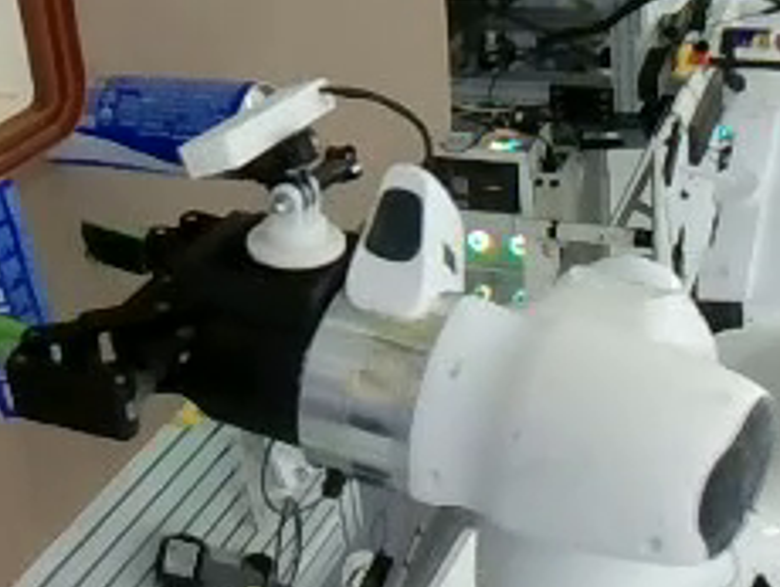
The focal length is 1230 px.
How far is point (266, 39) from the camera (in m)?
0.868
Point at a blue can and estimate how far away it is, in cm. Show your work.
Position in the image: (137, 120)
Edges: (155, 172), (159, 80)
Apparent size = sqrt((159 - 155)**2 + (172 - 80)**2) = 92 px
Real size ~ 4.9 cm
Distance from the camera = focal length * real size / apparent size = 1230 * 4.9 / 92 = 65.5 cm
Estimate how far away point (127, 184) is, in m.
0.743
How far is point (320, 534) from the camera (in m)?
1.417
